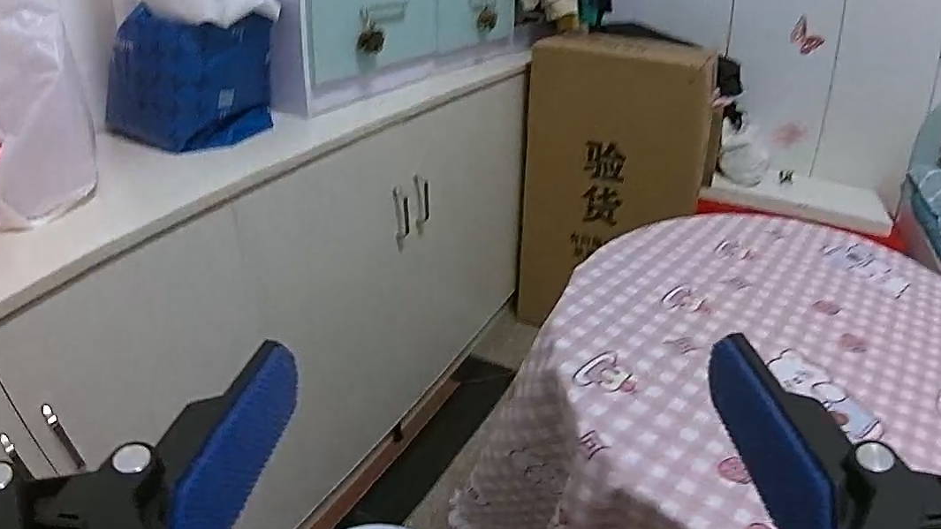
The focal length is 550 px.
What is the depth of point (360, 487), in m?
1.028
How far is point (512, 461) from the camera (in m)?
0.540
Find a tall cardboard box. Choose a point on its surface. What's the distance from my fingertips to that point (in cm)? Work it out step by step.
Where the fingertips would meet: pixel (498, 336), depth ≈ 13.1 cm
Tall cardboard box: pixel (616, 128), depth ≈ 129.3 cm
Forward = object depth − fingertip depth = 129.3 − 13.1 = 116.2 cm
Right of the fingertips ≈ 28.2 cm
Down from the fingertips ≈ -19.6 cm
Distance = √(forward² + right² + down²) = √(116.2² + 28.2² + (-19.6)²) = 121.2 cm
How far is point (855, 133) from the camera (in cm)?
162.1
